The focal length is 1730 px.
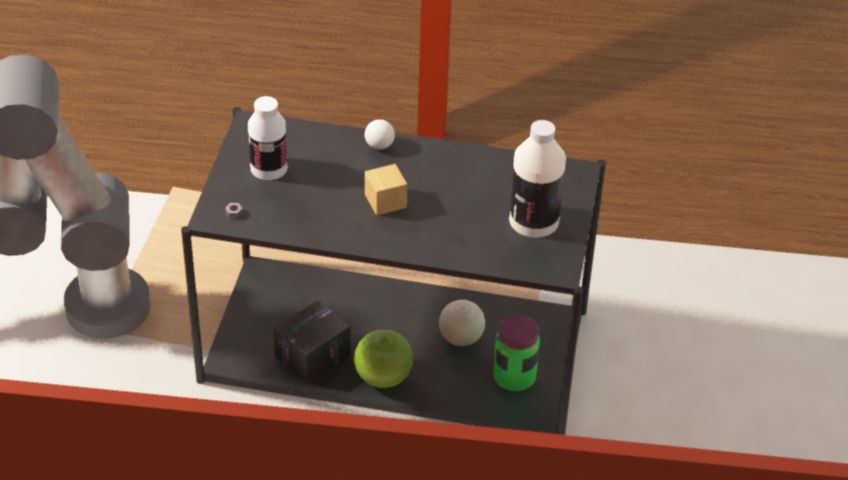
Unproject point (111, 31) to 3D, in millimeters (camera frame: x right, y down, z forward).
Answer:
(-824, -550, 4550)

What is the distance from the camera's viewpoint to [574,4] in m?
4.69

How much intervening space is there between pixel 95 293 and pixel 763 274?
1.01 metres

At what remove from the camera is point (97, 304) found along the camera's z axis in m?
2.51

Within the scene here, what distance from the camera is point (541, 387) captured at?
246.4cm

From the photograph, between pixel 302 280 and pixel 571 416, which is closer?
pixel 571 416

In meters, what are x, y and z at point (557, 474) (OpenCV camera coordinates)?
(0.150, 0.264, 1.940)

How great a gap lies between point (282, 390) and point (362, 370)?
0.12 meters

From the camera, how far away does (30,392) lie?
194.8 cm

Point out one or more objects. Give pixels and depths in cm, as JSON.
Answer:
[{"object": "bottle", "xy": [267, 140], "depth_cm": 228.9}]

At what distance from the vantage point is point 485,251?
2.25 meters

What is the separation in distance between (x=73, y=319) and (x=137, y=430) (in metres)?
0.59

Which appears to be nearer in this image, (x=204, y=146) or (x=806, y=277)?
(x=806, y=277)

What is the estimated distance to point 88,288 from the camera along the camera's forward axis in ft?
8.17

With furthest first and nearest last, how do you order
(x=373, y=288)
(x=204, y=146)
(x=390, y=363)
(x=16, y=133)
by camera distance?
(x=204, y=146) > (x=373, y=288) > (x=390, y=363) > (x=16, y=133)

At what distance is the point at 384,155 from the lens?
238.0 cm

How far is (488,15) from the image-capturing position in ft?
15.23

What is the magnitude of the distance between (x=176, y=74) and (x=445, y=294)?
79.38 inches
